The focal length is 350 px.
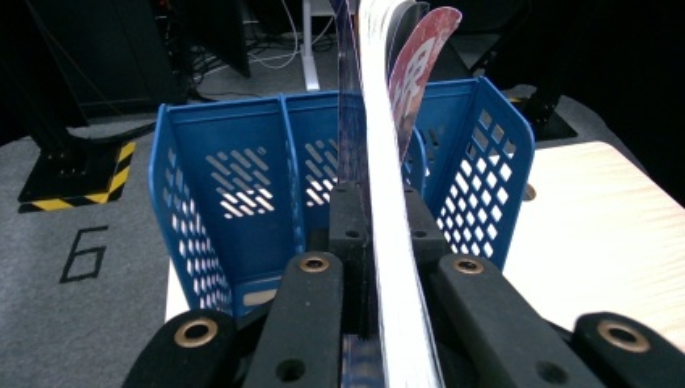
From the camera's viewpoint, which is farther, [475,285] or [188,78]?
[188,78]

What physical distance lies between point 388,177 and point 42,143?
5.275ft

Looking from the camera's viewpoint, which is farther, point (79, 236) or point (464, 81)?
point (79, 236)

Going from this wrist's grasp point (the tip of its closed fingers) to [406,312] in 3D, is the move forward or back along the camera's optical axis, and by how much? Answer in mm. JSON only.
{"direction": "back", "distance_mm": 50}

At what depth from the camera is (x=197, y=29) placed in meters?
1.825

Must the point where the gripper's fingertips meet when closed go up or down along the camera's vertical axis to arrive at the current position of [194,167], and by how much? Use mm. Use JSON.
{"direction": "up", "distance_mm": 30}

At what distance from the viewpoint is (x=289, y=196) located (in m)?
0.348

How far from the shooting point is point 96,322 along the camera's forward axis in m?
1.013

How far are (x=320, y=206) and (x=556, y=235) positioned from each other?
0.383 metres

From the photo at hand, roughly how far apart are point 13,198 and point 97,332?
71.4 centimetres

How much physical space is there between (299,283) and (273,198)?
28.5cm

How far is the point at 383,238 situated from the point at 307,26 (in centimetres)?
218.0

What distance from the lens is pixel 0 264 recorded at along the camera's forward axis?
3.668 feet

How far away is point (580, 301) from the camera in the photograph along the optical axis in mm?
455

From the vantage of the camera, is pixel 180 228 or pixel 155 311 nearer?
pixel 180 228

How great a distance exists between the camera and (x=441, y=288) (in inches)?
2.76

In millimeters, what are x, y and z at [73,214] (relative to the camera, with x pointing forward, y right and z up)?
(1262, -976, -72)

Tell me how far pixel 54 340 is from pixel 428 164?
1177mm

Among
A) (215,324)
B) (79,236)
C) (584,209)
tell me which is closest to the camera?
(215,324)

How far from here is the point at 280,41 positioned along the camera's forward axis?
226.0 centimetres

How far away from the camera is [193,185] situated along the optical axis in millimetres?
302

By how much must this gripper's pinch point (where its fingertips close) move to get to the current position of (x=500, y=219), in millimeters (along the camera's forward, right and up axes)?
(178, 122, -13)

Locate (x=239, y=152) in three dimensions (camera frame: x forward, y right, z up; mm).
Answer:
(294, -86, 35)

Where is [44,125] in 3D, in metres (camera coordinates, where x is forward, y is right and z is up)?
(1.203, -1.032, 0.238)

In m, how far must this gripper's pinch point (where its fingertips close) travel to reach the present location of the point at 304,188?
0.235

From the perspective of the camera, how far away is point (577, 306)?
1.482 ft

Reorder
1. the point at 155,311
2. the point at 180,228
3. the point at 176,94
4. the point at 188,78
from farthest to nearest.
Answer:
the point at 188,78 → the point at 176,94 → the point at 155,311 → the point at 180,228
